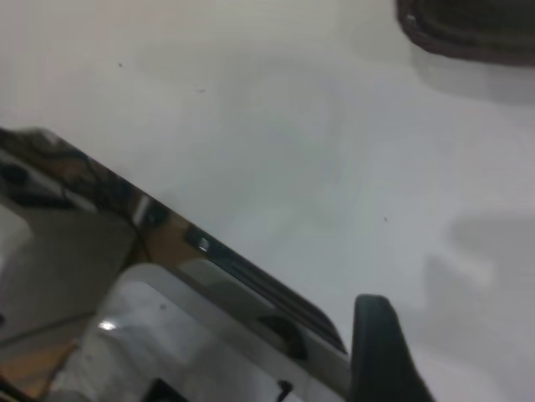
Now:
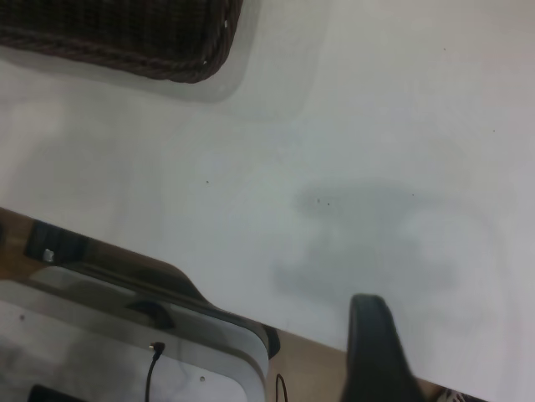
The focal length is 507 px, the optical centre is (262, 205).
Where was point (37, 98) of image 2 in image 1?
[214, 90]
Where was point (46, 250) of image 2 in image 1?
[202, 239]
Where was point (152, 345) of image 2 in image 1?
[280, 382]
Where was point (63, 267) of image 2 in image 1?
[212, 262]
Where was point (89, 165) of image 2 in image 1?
[251, 173]
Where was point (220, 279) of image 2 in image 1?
hidden
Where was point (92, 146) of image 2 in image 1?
[260, 152]
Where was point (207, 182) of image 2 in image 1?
[385, 220]
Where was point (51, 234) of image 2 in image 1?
hidden
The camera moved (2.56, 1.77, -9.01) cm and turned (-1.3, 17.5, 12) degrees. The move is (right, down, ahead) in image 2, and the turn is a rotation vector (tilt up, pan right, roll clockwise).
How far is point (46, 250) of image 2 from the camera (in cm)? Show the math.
In image 1: (202, 239)
Lens distortion: small
With the camera's turn undone = (202, 239) rotated by (1.3, -17.5, -12) degrees = (43, 260)
Disparity in y = 260 − 250 = 10 px
Pixels from centre = 260 − 205 = 55 px
Depth = (focal length × move down − pixels from centre × move ahead) / disparity = (507 × 1.77 − 55 × (-9.01)) / 10 = (897.39 − (-495.55)) / 10 = 1392.94 / 10 = 139.3 cm
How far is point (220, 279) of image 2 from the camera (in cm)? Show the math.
In image 1: hidden, so can't triangulate
Estimated depth ≈ 48.2 cm
